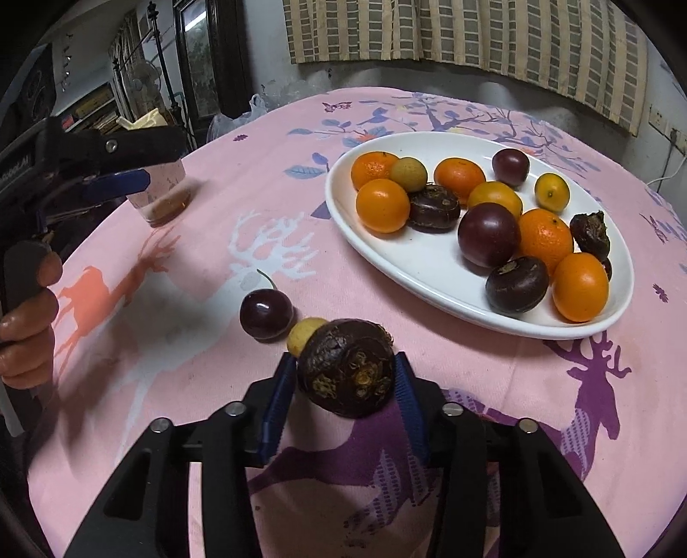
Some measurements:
### To put the pink cloth near (153,340) where the dark rough fruit near (347,368) is, should it go right or left in the photo?
right

### Depth from the camera, the dark rough fruit near (347,368) as reference: is the pink cloth near (153,340) closer or farther?
farther

### Would you say the dark rough fruit near (347,368) is wider than 60 millimetres?
no

